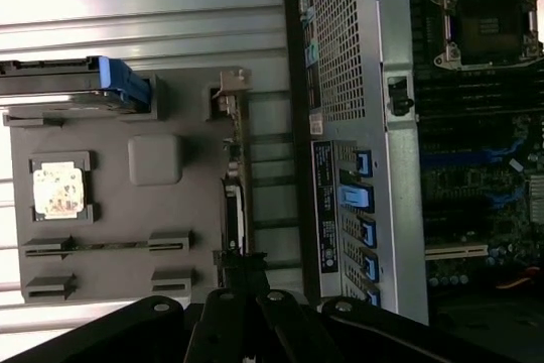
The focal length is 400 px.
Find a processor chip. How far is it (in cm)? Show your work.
Position in the image: (58, 190)
Opposite edges: (57, 163), (59, 218)
Size in the image = √((59 − 57)² + (218 − 163)²) = 55 px
Physical size ≈ 4.9 cm
Depth = focal length × physical size ÷ size in the image = 400 × 4.9 ÷ 55 = 35.6 cm
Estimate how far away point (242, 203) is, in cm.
29.0
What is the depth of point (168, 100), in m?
0.36
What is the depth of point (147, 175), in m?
0.22
